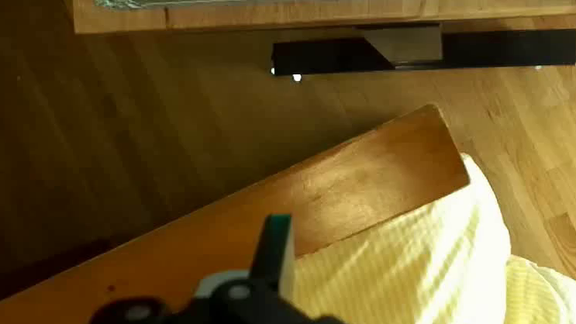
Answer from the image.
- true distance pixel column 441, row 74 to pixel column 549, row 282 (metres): 0.69
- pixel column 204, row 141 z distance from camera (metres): 1.40
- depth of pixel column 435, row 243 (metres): 0.50
